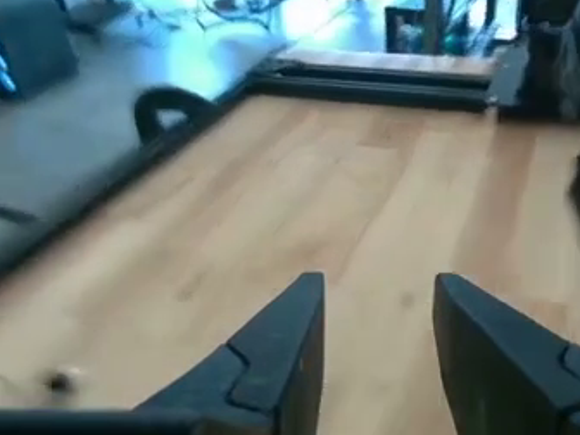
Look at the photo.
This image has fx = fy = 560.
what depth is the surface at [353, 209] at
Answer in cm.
48.5
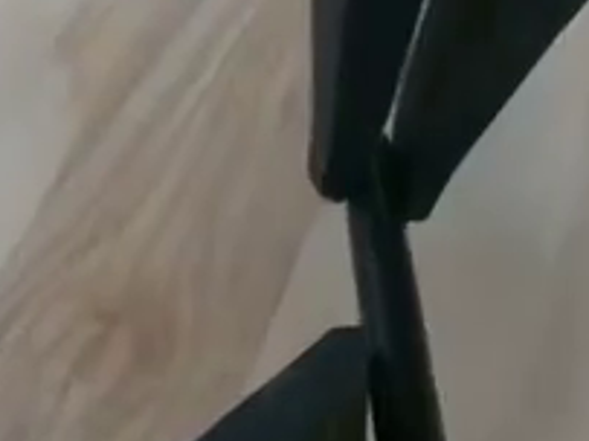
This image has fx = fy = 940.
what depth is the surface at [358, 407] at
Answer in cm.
9.0
